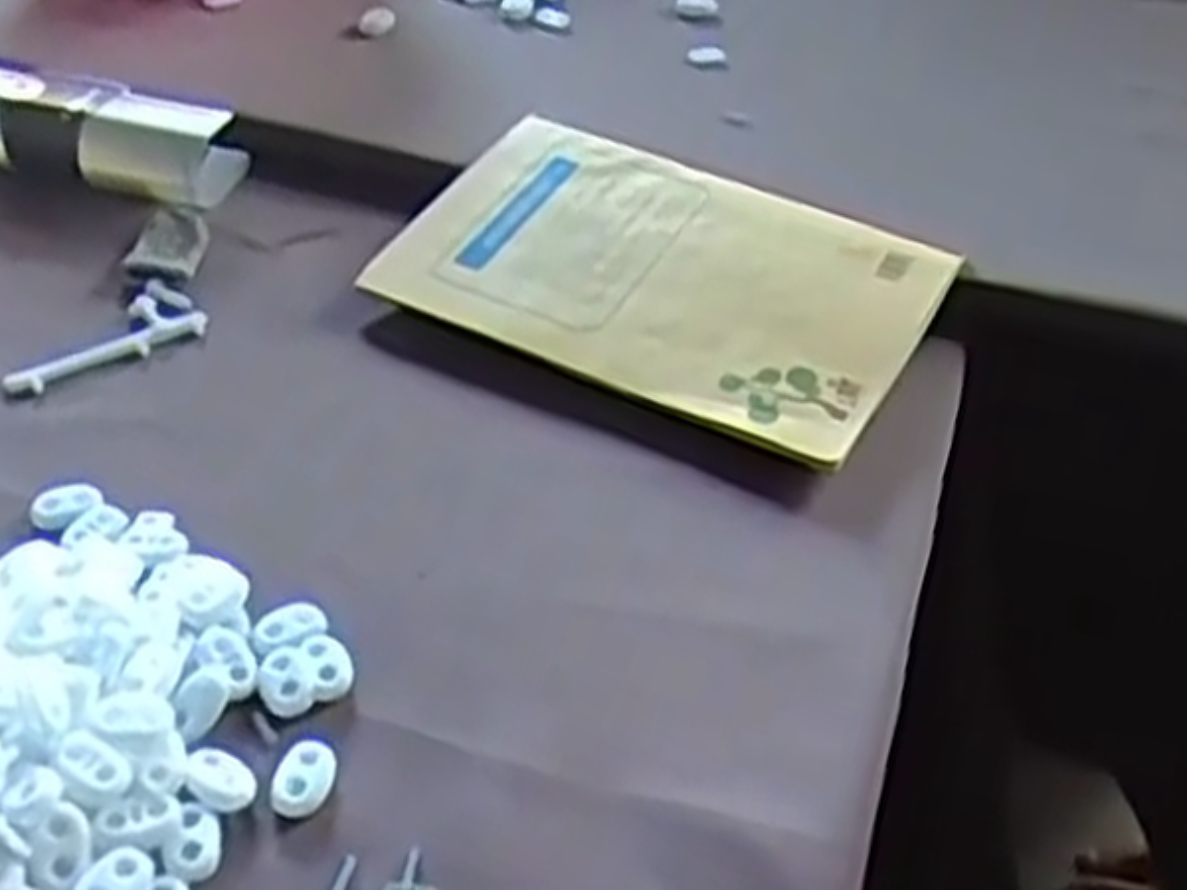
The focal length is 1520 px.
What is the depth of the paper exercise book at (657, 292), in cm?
60.7
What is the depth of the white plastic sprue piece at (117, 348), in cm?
57.6
